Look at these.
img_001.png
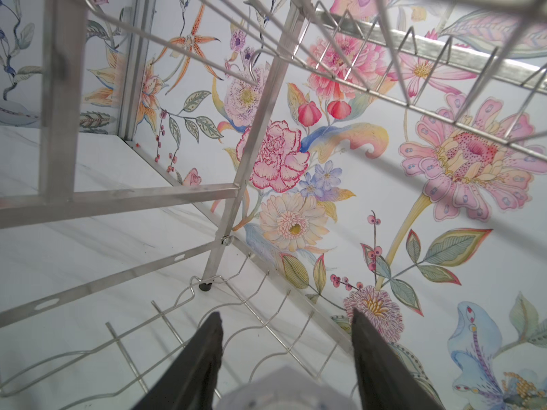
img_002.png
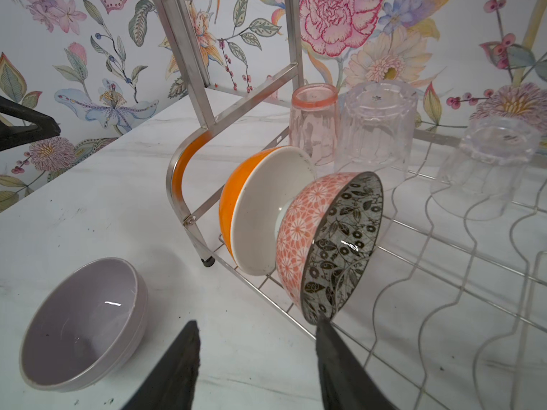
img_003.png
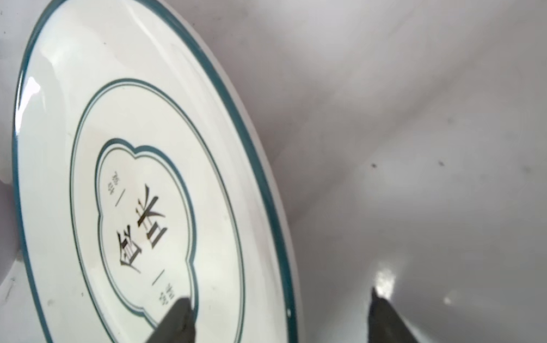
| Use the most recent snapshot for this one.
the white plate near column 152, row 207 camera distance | 0.162 m |
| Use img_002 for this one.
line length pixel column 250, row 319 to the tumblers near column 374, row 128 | 0.228 m |
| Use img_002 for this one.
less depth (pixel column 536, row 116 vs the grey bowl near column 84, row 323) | the grey bowl near column 84, row 323 |
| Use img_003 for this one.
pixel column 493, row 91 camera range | 0.077 m |
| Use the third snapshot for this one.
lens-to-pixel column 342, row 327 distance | 0.120 m |
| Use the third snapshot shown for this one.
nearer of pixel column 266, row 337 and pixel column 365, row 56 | pixel column 365, row 56 |
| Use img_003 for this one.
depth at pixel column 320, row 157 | 0.108 m |
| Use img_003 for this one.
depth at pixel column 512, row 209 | 0.082 m |
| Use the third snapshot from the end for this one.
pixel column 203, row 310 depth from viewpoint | 0.299 m |
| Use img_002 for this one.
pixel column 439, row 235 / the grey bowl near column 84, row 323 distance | 0.420 m |
